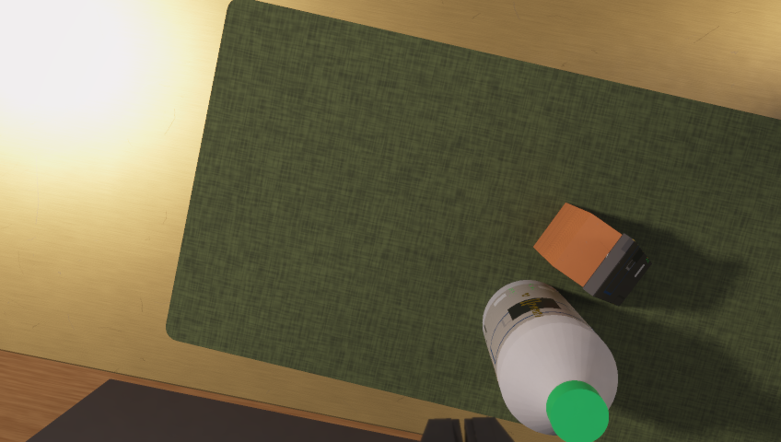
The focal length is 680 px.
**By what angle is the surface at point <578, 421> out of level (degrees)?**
0

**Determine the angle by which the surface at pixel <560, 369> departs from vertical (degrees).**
31

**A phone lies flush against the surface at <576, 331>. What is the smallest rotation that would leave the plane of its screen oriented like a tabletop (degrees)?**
59

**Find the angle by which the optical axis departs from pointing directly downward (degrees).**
7

